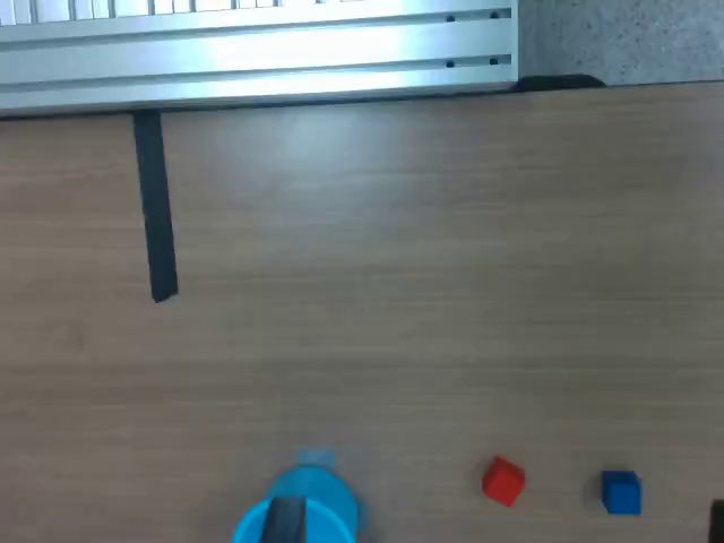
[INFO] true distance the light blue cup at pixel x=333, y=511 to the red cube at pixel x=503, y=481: 0.140 m
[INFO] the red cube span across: 0.029 m
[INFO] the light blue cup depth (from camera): 0.530 m
